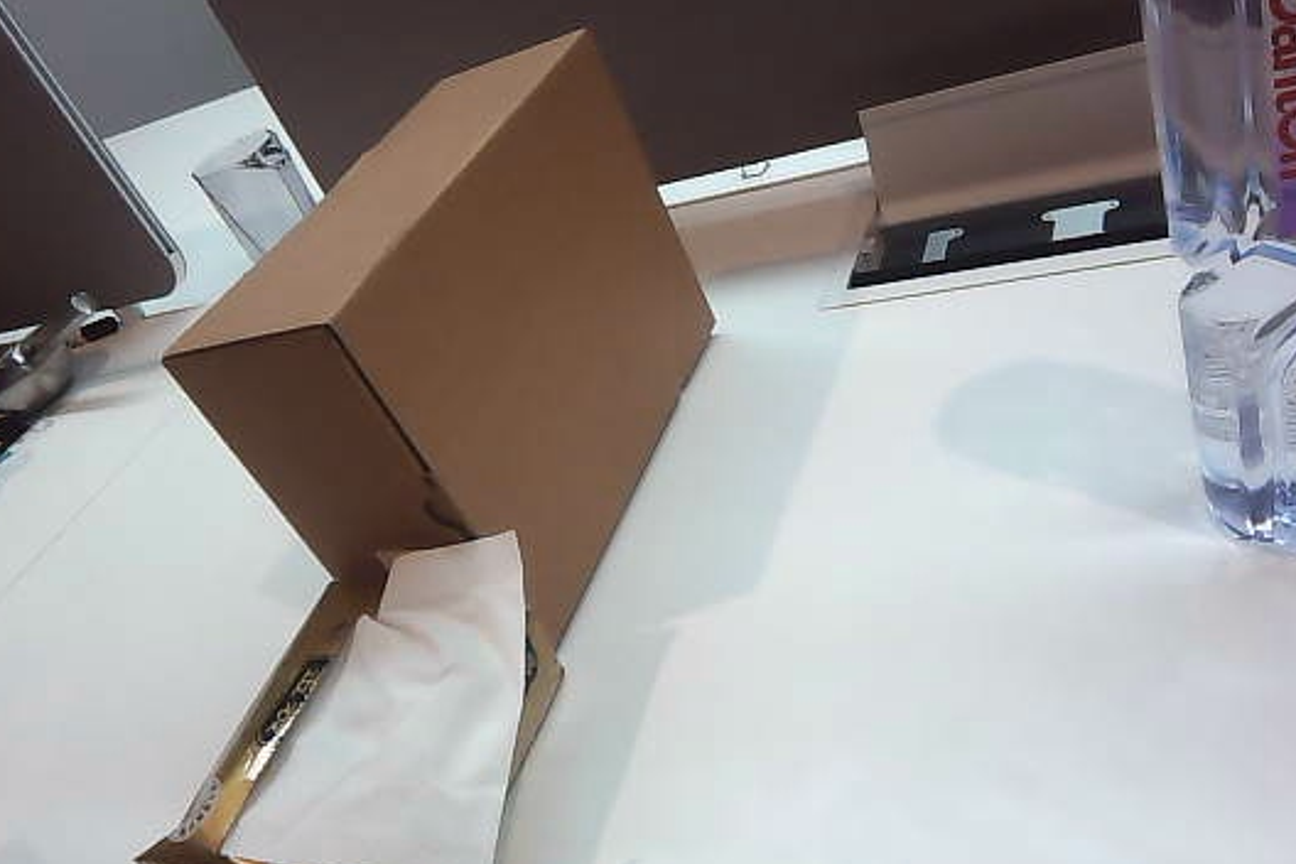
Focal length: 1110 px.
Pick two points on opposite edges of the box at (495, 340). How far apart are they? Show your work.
Physical span ~ 19.0 cm
Edges: (339, 179), (637, 485)
Span in the image = sqrt((637 - 339)**2 + (485 - 179)**2) = 427 px
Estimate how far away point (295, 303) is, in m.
0.395
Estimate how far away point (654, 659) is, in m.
0.438
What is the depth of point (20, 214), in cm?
96.5
